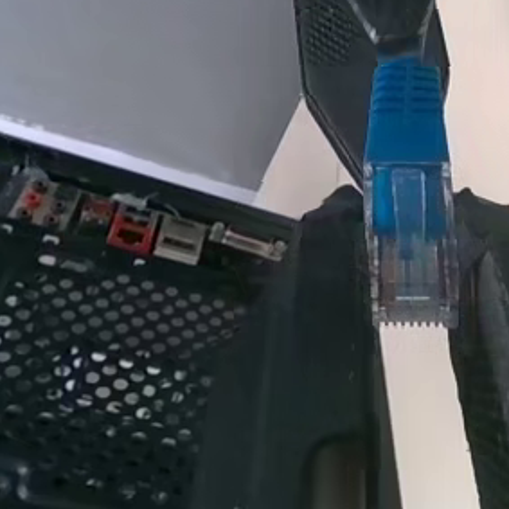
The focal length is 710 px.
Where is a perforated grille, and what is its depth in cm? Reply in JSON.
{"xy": [87, 391], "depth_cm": 27.1}
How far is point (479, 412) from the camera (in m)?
0.075
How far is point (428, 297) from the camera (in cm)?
8.0
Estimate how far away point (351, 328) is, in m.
0.065
